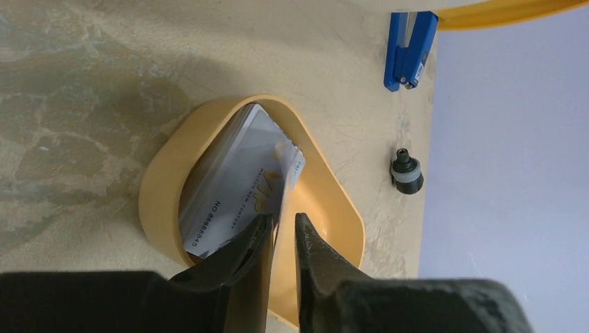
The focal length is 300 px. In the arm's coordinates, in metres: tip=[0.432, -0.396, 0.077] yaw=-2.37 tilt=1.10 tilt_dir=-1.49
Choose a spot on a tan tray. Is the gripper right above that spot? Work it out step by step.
Tan tray: pixel (319, 199)
Going straight down, the gripper lands at: (244, 211)
Gap right in the picture ≈ 0.096 m
Gap up in the picture ≈ -0.007 m, ignoring height (the point only appears above the landing spot because of the viewpoint)
Picture right, in the arm's axes = (cos(yaw), sin(yaw)) = (cos(-2.37), sin(-2.37)) = (-0.717, -0.697)
Picture up, in the arm's axes = (-sin(yaw), cos(yaw)) = (0.697, -0.717)
Move = gap right × picture right + gap up × picture up = 0.096 × (-0.717, -0.697) + (-0.007) × (0.697, -0.717) = (-0.074, -0.062) m
New position = tip + move = (0.432, -0.396) + (-0.074, -0.062) = (0.358, -0.458) m
Distance to move = √((-0.074)² + (-0.062)²) = 0.097 m
Lined up (within 0.02 m)? 0.097 ≥ 0.02, so no
